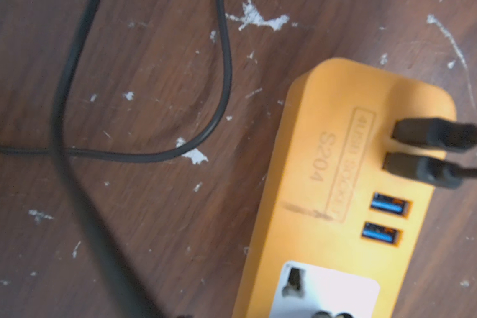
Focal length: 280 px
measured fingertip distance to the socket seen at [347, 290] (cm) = 3.4
